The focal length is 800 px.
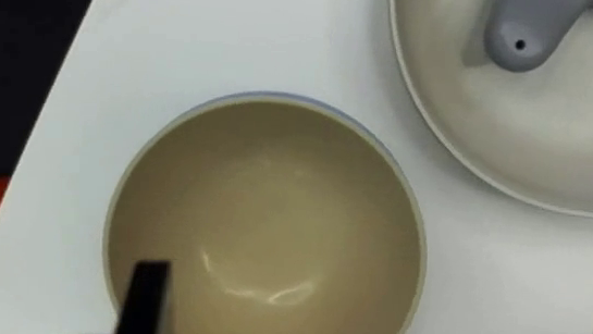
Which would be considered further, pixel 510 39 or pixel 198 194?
pixel 198 194

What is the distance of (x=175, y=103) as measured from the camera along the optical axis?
1.472ft

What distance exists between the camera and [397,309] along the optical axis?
0.376 m

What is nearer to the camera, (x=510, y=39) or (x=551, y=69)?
(x=510, y=39)

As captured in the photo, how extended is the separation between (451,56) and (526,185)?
0.255 ft

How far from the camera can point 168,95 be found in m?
0.448

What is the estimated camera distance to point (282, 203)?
1.417 feet

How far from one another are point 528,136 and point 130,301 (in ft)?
1.112

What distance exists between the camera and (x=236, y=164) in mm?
421

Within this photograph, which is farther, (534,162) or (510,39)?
(534,162)

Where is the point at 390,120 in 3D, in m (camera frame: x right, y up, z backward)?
(0.051, 0.026, -0.449)

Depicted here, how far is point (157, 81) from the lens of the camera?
17.61 inches

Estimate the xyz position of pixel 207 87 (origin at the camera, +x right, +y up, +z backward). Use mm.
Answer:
(-50, 44, -447)

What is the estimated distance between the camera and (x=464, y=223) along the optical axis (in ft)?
1.508

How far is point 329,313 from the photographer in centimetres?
42.1

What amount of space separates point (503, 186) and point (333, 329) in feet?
0.365

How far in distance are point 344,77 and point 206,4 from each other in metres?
0.086
